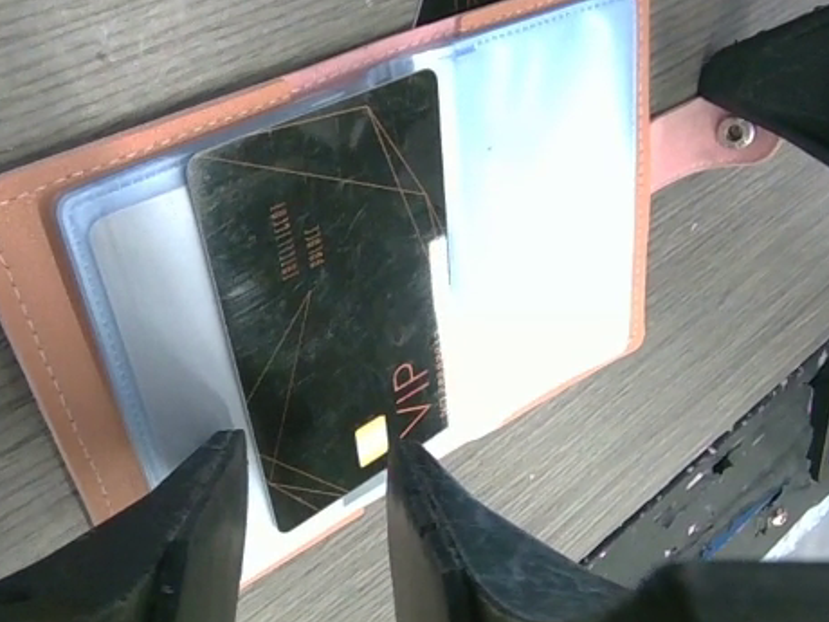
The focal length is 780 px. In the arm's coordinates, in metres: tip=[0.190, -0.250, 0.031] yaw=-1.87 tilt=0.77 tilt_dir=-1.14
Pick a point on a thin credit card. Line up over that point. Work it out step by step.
Thin credit card: at (318, 195)
Where the gripper would land: (269, 420)
Offset right in the picture ~ 0.011 m
Offset up in the picture ~ 0.046 m
Picture right, in the arm's axes = (cos(yaw), sin(yaw)) = (cos(-1.87), sin(-1.87)) = (-0.295, -0.956)
Picture up, in the arm's axes = (-sin(yaw), cos(yaw)) = (0.956, -0.295)
Move = offset right * picture right + offset up * picture up = 0.011 * (-0.295, -0.956) + 0.046 * (0.956, -0.295) = (0.041, -0.024) m
Goal = tip + move = (0.190, -0.250) + (0.041, -0.024) = (0.231, -0.274) m
Distance to move = sqrt(0.041**2 + (-0.024)**2) = 0.048 m
Lined up to begin with (within 0.02 m)? 0.048 >= 0.02, so no
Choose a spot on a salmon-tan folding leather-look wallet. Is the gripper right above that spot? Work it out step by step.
Salmon-tan folding leather-look wallet: at (94, 228)
Where the gripper would land: (269, 420)
Offset right in the picture ~ -0.032 m
Offset up in the picture ~ 0.045 m
Picture right, in the arm's axes = (cos(yaw), sin(yaw)) = (cos(-1.87), sin(-1.87)) = (-0.295, -0.956)
Picture up, in the arm's axes = (-sin(yaw), cos(yaw)) = (0.956, -0.295)
Move = offset right * picture right + offset up * picture up = -0.032 * (-0.295, -0.956) + 0.045 * (0.956, -0.295) = (0.052, 0.017) m
Goal = tip + move = (0.190, -0.250) + (0.052, 0.017) = (0.242, -0.233) m
Distance to move = sqrt(0.052**2 + 0.017**2) = 0.055 m
Lined up (within 0.02 m)? 0.055 >= 0.02, so no
